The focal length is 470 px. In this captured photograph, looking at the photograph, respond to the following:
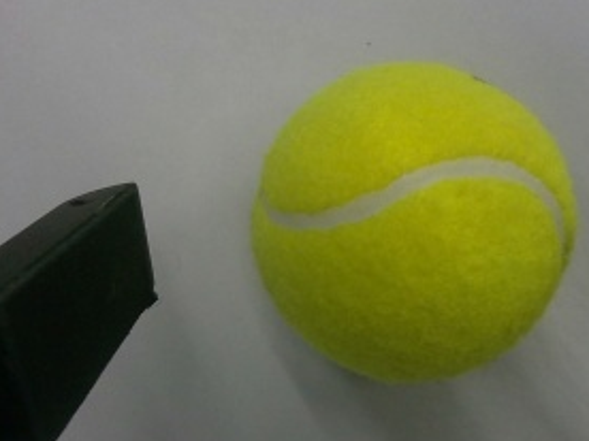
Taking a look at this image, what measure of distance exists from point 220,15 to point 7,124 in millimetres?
74

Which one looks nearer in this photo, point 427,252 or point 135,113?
point 427,252

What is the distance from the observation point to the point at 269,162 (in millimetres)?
90

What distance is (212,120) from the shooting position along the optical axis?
146mm

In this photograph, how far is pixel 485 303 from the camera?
2.84 inches

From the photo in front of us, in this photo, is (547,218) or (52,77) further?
(52,77)

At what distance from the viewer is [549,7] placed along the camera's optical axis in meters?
0.141

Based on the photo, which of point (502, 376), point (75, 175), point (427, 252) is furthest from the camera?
point (75, 175)

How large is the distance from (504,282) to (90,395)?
115 mm

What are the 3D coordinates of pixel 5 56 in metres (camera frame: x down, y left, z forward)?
(-0.053, 0.092, 0.157)

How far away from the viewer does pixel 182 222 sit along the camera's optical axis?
0.141 meters

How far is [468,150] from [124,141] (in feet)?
0.361

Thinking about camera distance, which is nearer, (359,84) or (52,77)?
(359,84)

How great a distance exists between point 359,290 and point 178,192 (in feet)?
0.276

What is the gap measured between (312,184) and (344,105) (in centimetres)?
1.5

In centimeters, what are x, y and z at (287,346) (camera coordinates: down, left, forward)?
(3.5, 0.2, 13.1)

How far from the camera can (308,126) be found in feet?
0.272

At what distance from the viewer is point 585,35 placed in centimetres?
13.8

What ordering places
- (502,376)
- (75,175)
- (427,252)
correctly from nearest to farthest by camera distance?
(427,252)
(502,376)
(75,175)

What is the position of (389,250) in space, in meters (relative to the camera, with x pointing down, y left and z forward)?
(0.005, -0.015, 0.071)

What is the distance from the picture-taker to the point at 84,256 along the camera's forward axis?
0.075m

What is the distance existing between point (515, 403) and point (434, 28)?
115 mm

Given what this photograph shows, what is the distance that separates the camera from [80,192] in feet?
0.478
